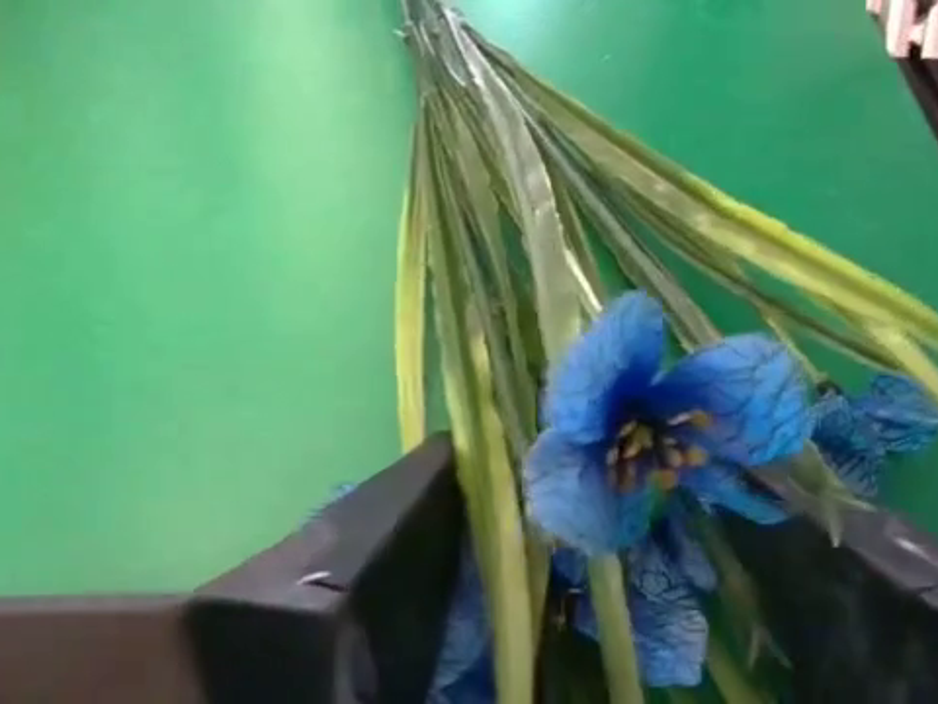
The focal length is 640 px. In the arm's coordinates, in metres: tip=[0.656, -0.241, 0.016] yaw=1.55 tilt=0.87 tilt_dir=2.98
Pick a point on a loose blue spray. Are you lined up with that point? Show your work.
Loose blue spray: pixel (649, 431)
Going straight down, the gripper lands at: (586, 468)
Offset right in the image ≈ 0.001 m
Offset up in the image ≈ -0.005 m, ignoring height (the point only appears above the landing spot because of the viewpoint)
Image right, in the arm's axes = (cos(yaw), sin(yaw)) = (cos(1.55), sin(1.55)) = (0.021, 1.000)
Image up, in the arm's axes = (-sin(yaw), cos(yaw)) = (-1.000, 0.021)
Move = offset right × image right + offset up × image up = 0.001 × (0.021, 1.000) + (-0.005) × (-1.000, 0.021) = (0.005, 0.001) m
New position = tip + move = (0.656, -0.241) + (0.005, 0.001) = (0.661, -0.240) m
Distance to move = √(0.005² + 0.001²) = 0.005 m
Lined up (within 0.02 m)? 0.005 < 0.02, so yes
